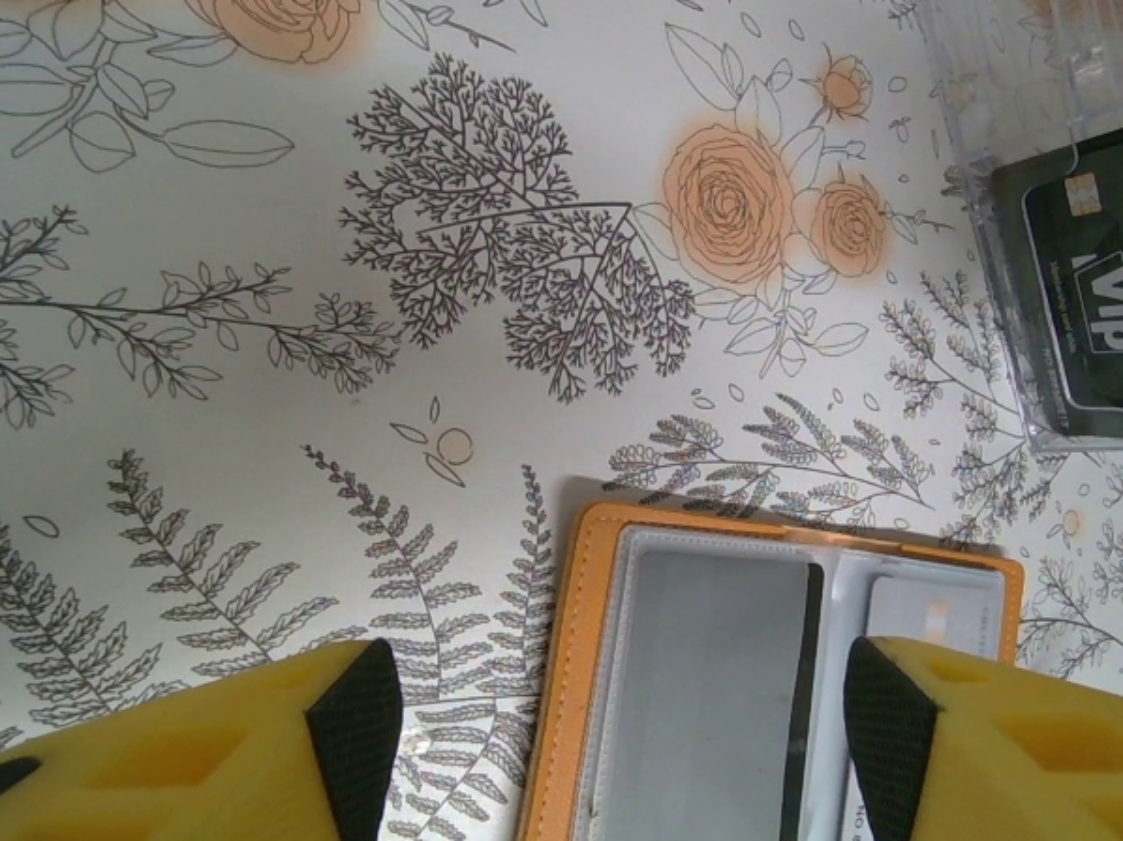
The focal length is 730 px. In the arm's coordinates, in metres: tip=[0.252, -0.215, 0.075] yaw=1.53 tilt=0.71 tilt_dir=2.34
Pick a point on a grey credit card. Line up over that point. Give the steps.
Grey credit card: pixel (723, 706)
Going straight down, the gripper lands at: (462, 587)
Offset right in the picture ~ 0.057 m
Offset up in the picture ~ -0.032 m
Picture right, in the arm's axes = (cos(yaw), sin(yaw)) = (cos(1.53), sin(1.53)) = (0.041, 0.999)
Picture up, in the arm's axes = (-sin(yaw), cos(yaw)) = (-0.999, 0.041)
Move = offset right * picture right + offset up * picture up = 0.057 * (0.041, 0.999) + (-0.032) * (-0.999, 0.041) = (0.034, 0.056) m
Target = tip + move = (0.252, -0.215) + (0.034, 0.056) = (0.286, -0.159) m
Distance to move = sqrt(0.034**2 + 0.056**2) = 0.066 m
Lined up before the move (within 0.02 m)? 0.066 >= 0.02, so no
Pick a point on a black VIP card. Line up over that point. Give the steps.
Black VIP card: pixel (1112, 291)
Going straight down, the gripper lands at: (462, 587)
Offset right in the picture ~ 0.177 m
Offset up in the picture ~ 0.069 m
Picture right, in the arm's axes = (cos(yaw), sin(yaw)) = (cos(1.53), sin(1.53)) = (0.041, 0.999)
Picture up, in the arm's axes = (-sin(yaw), cos(yaw)) = (-0.999, 0.041)
Move = offset right * picture right + offset up * picture up = 0.177 * (0.041, 0.999) + 0.069 * (-0.999, 0.041) = (-0.062, 0.180) m
Target = tip + move = (0.252, -0.215) + (-0.062, 0.180) = (0.190, -0.035) m
Distance to move = sqrt((-0.062)**2 + 0.180**2) = 0.190 m
Lined up before the move (within 0.02 m)? 0.190 >= 0.02, so no
